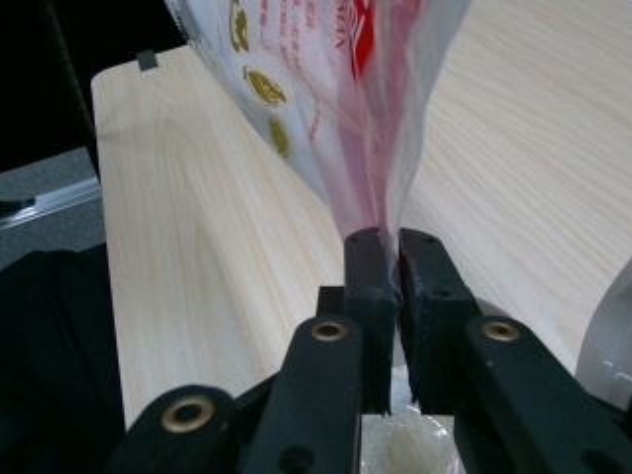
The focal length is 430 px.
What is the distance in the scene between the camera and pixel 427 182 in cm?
32.4

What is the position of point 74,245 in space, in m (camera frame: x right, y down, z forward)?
(-0.650, 0.024, 1.211)

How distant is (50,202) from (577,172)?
1403mm

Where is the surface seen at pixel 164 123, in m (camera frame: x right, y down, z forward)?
(-0.146, -0.111, 0.431)

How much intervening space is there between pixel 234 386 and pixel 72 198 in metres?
1.278

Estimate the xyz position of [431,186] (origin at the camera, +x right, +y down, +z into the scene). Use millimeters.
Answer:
(89, -38, 322)

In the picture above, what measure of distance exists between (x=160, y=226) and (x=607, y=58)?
17.26 inches

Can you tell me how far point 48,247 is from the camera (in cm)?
122.3

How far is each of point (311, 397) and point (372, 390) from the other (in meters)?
0.026

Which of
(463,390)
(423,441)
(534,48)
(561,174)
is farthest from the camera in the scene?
(534,48)

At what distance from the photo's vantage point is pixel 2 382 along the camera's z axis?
33.2 cm

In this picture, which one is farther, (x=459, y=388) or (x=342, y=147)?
(x=342, y=147)

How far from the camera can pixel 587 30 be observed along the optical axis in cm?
43.1

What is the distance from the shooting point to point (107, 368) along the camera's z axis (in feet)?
1.185

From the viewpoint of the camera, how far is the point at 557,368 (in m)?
0.061

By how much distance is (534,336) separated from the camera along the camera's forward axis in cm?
6.8

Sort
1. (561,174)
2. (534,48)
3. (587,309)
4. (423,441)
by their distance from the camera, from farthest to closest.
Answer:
1. (534,48)
2. (561,174)
3. (587,309)
4. (423,441)

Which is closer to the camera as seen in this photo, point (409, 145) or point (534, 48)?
point (409, 145)

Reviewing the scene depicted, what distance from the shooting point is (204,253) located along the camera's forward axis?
1.030 feet

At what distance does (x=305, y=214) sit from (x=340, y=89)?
8.18 inches

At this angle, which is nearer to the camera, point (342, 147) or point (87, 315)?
point (342, 147)

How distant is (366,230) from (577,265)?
0.206 metres

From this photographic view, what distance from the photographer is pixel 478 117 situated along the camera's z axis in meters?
0.365
